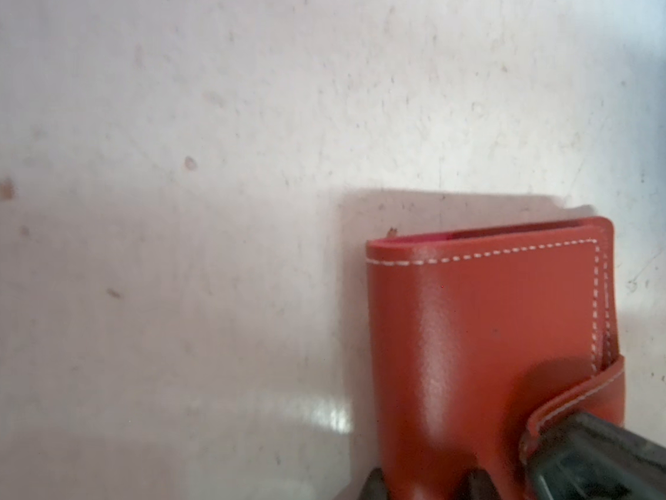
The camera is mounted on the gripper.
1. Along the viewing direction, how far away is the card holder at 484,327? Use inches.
Approximately 3.2 inches
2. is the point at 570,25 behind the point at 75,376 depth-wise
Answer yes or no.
Yes
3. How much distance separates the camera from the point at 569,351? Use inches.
Approximately 3.6 inches
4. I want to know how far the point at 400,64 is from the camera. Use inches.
Approximately 3.5 inches
